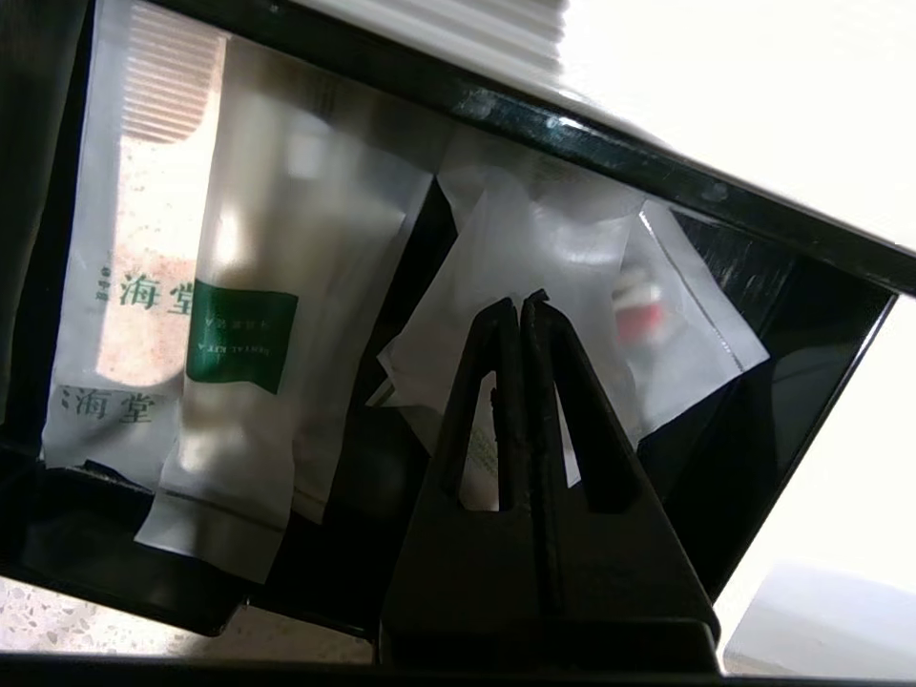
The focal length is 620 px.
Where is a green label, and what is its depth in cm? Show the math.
Location: (240, 318)
Edges: (191, 329), (288, 344)
Size in pixels = √((288 − 191)² + (344 − 329)²) = 98 px
Actual size ≈ 2.5 cm
Depth = focal length × actual size / size in pixels = 620 × 2.5 / 98 = 15.8 cm
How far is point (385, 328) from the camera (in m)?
0.174
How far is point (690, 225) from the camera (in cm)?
17.0
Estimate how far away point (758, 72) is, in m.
0.116
